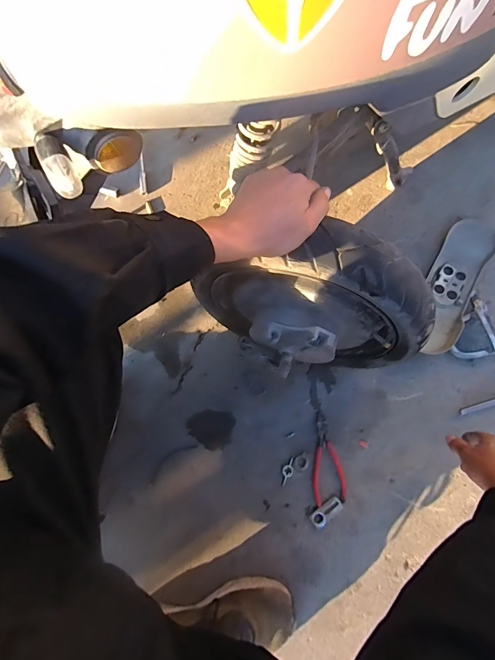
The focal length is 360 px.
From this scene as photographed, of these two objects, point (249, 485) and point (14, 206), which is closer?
point (14, 206)

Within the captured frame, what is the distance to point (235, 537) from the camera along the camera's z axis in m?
0.616

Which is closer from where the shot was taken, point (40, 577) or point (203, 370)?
point (40, 577)

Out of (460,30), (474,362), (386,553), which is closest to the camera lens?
(460,30)

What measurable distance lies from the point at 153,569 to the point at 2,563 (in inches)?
10.78

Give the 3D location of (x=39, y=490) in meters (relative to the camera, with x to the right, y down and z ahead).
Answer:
(-0.216, 0.166, 0.384)

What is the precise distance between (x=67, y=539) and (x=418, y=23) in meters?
0.605

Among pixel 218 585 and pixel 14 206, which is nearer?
pixel 14 206

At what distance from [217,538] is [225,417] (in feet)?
0.643

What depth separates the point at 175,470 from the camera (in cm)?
64.9

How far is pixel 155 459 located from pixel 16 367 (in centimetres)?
46.2

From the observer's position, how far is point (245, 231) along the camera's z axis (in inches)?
13.60

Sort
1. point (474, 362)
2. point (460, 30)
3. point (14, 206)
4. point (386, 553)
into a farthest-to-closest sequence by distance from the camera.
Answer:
point (474, 362)
point (386, 553)
point (14, 206)
point (460, 30)

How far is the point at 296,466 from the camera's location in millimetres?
634

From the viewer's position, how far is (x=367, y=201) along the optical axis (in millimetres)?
720

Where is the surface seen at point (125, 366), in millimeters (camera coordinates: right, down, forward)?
(-234, 68, 694)

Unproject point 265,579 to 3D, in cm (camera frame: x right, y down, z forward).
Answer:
(2.9, 39.6, 58.4)

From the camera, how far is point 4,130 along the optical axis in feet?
1.130

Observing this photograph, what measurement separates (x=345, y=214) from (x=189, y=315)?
0.383 m

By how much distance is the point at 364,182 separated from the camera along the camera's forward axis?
0.727 metres

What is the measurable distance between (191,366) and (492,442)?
0.496 metres

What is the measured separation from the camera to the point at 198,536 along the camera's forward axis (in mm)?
618

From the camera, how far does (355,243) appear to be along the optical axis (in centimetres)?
35.9
